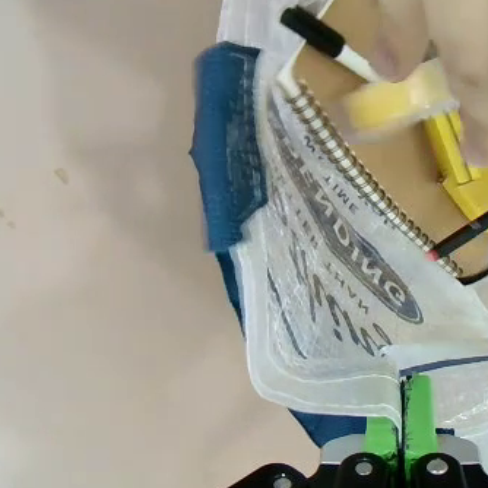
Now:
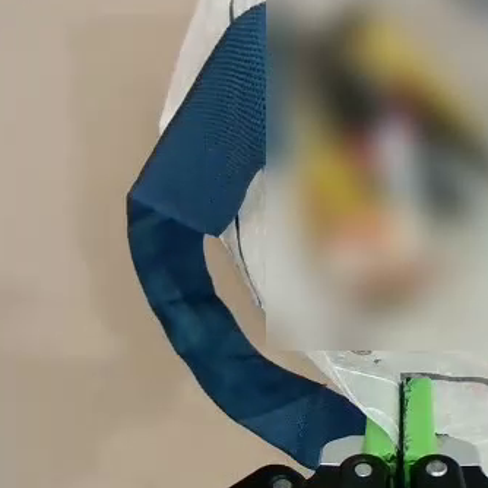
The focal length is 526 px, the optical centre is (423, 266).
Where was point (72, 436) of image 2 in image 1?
[147, 374]
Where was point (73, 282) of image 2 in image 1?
[171, 222]
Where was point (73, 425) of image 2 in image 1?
[150, 365]
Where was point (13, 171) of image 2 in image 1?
[117, 97]
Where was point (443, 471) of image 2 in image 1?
on the gripper
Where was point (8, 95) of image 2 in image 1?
[117, 13]
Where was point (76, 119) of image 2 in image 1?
[193, 46]
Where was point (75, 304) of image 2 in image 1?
[169, 245]
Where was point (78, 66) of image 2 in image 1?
out of view
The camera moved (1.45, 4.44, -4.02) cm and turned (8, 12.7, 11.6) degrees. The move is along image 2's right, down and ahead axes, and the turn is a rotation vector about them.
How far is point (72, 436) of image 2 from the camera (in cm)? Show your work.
Match in image 1: (147, 374)
Lens distortion: too large to triangulate
Depth by eye ≈ 32.2 cm
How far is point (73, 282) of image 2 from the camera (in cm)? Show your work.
Match in image 1: (171, 222)
Lens distortion: too large to triangulate
Depth by eye ≈ 32.8 cm
